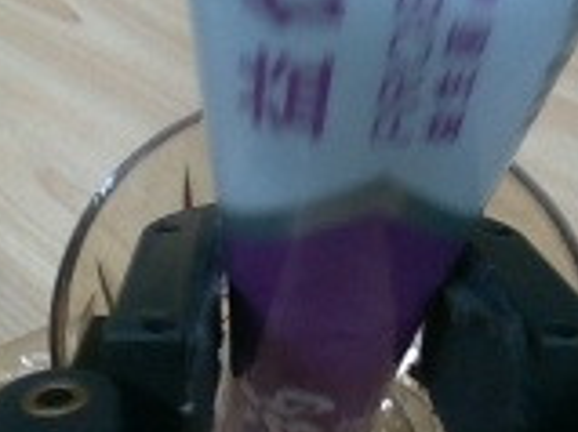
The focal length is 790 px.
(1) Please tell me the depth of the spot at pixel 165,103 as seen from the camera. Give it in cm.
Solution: 25.7 cm
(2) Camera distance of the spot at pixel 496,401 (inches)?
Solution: 3.2 in
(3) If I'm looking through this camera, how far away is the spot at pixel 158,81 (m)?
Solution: 0.262 m
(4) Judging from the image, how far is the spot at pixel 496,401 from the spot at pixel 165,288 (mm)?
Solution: 36 mm
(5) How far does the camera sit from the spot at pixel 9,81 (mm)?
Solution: 259 mm
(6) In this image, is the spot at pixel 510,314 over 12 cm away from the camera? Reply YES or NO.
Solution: NO
